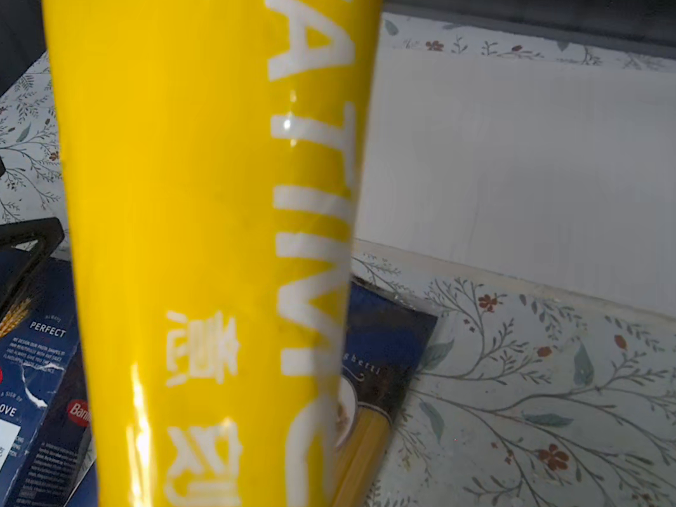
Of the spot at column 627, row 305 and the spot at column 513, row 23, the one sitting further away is the spot at column 513, row 23.
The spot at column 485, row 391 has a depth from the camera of 338 mm.
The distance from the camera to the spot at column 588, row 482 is 314 mm.
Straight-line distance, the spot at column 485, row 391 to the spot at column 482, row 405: 10 mm.
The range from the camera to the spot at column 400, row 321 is 335 mm.
